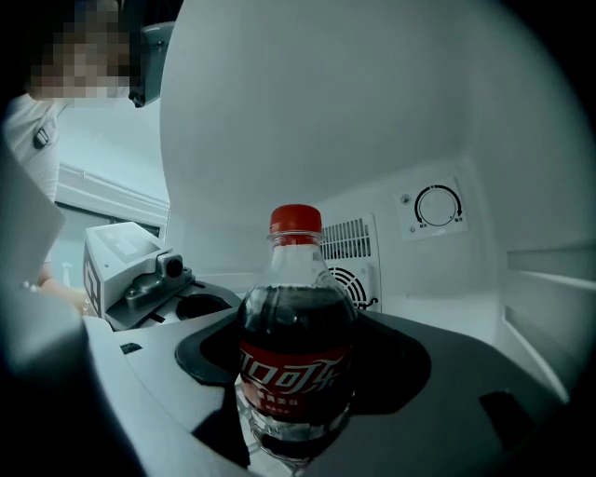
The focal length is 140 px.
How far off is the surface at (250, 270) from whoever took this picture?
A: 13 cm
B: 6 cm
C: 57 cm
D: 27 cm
D
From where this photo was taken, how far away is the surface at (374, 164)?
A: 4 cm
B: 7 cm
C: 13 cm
C
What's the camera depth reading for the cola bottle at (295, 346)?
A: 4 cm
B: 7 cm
B
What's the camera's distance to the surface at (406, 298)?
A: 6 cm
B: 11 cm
B
